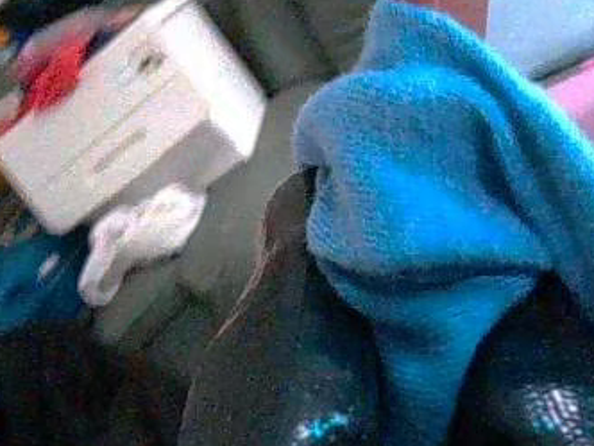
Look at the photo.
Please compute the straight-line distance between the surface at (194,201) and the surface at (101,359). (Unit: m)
0.318m

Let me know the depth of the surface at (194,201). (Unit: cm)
113.0cm

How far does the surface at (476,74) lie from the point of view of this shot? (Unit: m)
0.065m

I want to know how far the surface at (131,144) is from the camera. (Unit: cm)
113.8cm

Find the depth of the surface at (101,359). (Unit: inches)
35.0in

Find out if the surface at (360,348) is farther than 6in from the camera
no

